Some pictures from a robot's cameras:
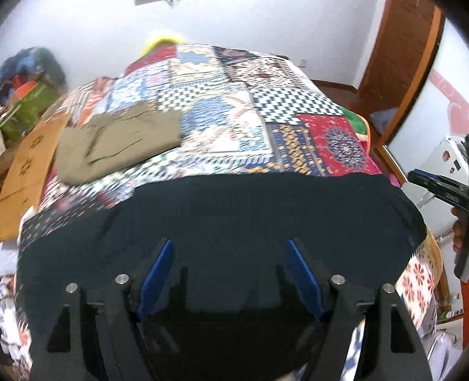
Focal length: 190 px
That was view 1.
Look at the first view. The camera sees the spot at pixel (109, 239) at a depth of 180 mm.
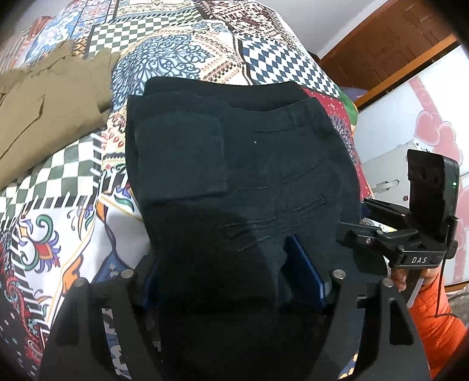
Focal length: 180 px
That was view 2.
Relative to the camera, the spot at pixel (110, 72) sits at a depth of 128 mm.
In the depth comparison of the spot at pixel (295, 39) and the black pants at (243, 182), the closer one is the black pants at (243, 182).
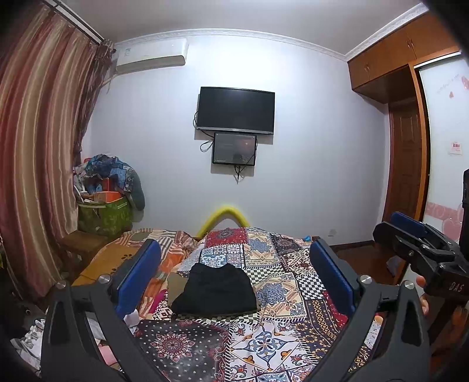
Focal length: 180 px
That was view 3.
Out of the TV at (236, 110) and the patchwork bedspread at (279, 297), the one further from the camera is the TV.
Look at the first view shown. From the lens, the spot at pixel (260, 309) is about 144 mm away.
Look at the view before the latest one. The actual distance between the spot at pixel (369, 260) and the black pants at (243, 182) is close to 141 mm.
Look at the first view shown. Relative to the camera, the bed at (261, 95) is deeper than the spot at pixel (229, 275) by 229 mm.
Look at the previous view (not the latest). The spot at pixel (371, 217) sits 173 mm from the camera.
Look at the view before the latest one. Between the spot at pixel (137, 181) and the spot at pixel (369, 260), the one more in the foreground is the spot at pixel (137, 181).
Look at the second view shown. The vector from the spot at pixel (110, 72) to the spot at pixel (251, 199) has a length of 192 mm.
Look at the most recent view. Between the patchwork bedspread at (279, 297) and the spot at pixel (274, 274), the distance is 169 mm.
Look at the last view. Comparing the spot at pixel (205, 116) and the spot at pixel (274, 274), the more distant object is the spot at pixel (205, 116).
